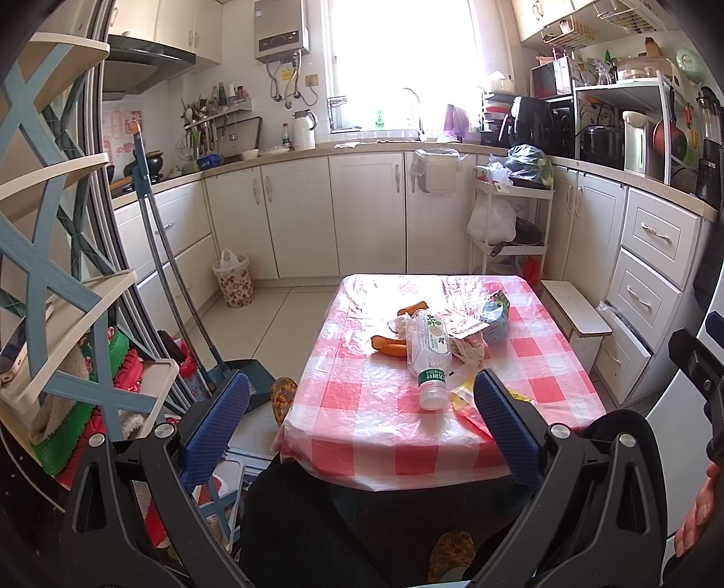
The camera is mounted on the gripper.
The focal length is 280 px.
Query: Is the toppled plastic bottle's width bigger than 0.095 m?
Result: No
